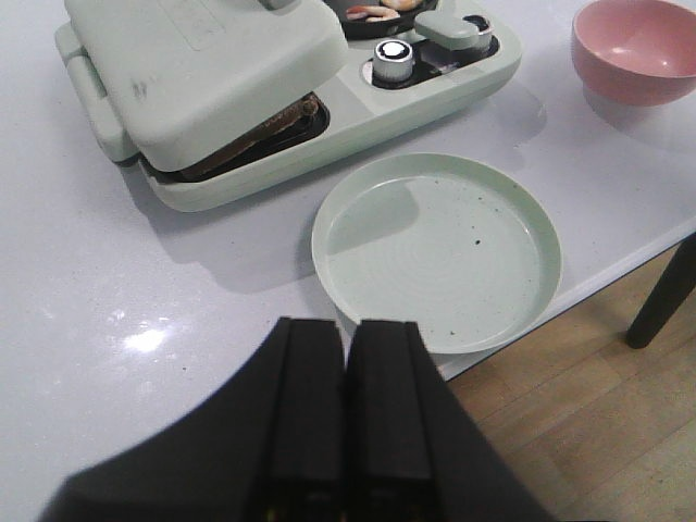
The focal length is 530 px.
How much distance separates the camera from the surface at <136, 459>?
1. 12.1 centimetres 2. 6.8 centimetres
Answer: 2. 6.8 centimetres
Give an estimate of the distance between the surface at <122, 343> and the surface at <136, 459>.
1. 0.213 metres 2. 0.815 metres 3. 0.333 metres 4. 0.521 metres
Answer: 3. 0.333 metres
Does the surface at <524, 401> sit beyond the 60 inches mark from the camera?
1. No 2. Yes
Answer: 1. No
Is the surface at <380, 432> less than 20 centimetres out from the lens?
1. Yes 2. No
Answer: 1. Yes
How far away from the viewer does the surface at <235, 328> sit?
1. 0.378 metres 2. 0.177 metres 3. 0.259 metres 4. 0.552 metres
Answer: 1. 0.378 metres
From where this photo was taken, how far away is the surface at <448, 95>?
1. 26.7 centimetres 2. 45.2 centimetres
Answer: 2. 45.2 centimetres
